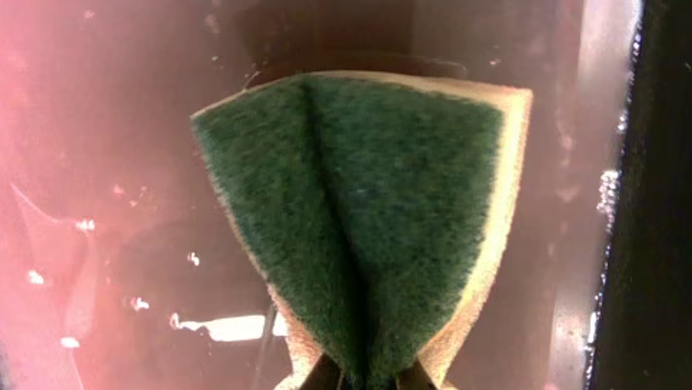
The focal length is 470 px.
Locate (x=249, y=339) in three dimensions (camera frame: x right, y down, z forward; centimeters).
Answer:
(-2.7, 4.0, 13.0)

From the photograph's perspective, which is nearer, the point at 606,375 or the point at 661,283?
the point at 661,283

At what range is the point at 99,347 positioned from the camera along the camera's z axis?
0.426 ft

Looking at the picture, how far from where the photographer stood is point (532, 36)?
0.338 feet

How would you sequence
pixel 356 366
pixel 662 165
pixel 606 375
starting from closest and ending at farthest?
pixel 356 366 → pixel 662 165 → pixel 606 375

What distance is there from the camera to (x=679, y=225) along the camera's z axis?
0.10 metres

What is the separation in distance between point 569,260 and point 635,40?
0.06m

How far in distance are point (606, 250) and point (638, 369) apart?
3.1 cm

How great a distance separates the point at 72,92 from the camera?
0.347 ft

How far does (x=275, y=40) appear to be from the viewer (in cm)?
10.3

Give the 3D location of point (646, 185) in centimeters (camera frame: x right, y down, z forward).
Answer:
(7.3, -0.2, 10.8)

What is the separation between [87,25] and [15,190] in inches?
1.75

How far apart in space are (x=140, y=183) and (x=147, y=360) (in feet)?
0.17

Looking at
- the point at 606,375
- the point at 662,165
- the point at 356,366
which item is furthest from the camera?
the point at 606,375

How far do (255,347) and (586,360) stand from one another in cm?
9.8

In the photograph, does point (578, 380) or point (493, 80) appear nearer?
point (493, 80)

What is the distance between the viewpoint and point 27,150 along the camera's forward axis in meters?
0.11

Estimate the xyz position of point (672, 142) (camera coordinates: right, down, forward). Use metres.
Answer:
(0.073, -0.012, 0.099)

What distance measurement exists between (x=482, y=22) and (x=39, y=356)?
144 mm

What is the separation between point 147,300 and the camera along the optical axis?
4.92 inches

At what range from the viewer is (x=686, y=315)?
9.8 centimetres

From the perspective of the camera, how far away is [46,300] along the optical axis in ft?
0.41

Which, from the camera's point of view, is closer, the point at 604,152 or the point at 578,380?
the point at 604,152
